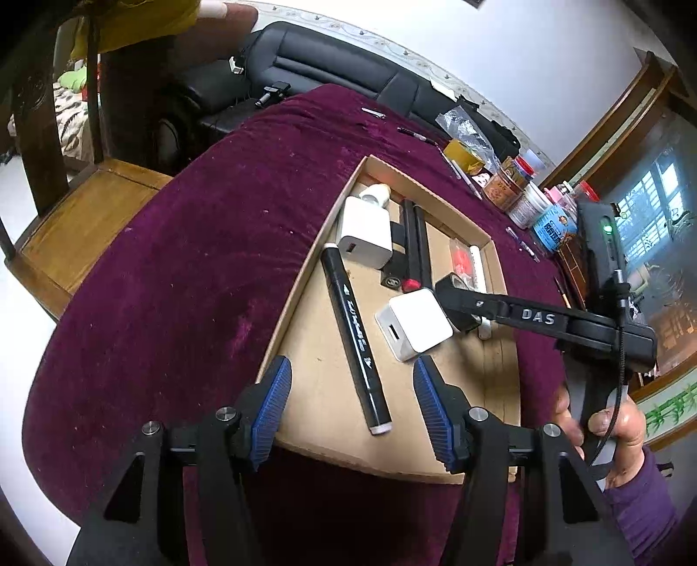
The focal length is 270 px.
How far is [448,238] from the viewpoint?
0.329 m

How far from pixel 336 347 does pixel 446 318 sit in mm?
106

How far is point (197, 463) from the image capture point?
5.4cm

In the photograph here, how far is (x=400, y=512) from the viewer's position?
0.434 ft

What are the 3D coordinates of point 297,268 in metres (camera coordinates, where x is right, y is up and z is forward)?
(-0.039, 0.019, 0.197)

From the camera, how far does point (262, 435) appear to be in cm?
7.7

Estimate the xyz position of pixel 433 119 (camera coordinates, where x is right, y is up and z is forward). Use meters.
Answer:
(0.456, 0.954, 1.182)

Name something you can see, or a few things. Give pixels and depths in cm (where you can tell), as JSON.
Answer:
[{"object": "wooden chair", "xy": [82, 205]}, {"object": "shallow cardboard tray", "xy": [306, 270], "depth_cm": 16.8}, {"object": "black marker", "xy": [354, 335], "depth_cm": 17.5}, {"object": "yellow tape roll", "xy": [464, 154], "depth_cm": 53.7}, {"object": "black sofa", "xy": [332, 65], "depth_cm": 100.9}]

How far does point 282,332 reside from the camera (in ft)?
0.482

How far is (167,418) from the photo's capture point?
0.107 metres

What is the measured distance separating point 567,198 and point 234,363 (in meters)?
0.726

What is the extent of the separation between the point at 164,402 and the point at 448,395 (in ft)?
0.456

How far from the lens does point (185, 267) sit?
0.154 metres

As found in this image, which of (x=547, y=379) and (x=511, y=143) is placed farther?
(x=511, y=143)

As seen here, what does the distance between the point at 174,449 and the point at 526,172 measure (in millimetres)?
663

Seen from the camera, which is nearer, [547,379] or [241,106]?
[547,379]

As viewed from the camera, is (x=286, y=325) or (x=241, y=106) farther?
(x=241, y=106)

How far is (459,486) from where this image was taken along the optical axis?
158 millimetres
